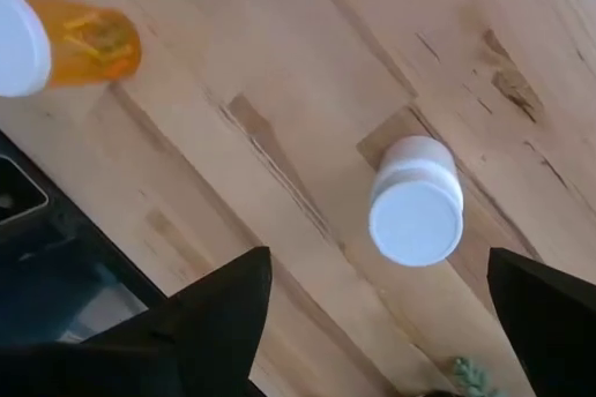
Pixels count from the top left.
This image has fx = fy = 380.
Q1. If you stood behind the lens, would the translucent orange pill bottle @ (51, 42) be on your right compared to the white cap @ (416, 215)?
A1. No

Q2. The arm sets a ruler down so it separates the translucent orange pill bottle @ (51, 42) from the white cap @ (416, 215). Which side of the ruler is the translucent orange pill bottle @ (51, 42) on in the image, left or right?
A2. Left

